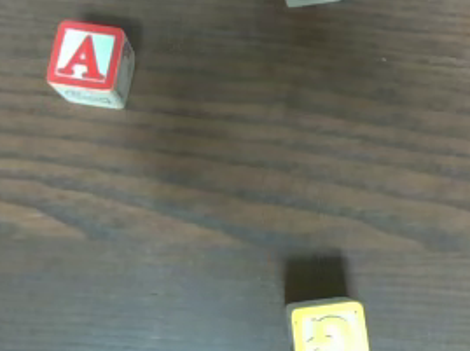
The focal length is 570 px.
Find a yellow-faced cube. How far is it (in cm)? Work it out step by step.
Position in the image: (327, 320)
Endpoints: (294, 346), (366, 335)
Apparent size = √((366 - 294)² + (346 - 335)²) = 73 px
Real size ≈ 3.0 cm
Distance = focal length · real size / apparent size = 570 · 3.0 / 73 = 23.4 cm
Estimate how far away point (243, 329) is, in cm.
26.1
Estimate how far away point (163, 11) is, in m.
0.292
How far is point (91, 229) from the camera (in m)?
0.267
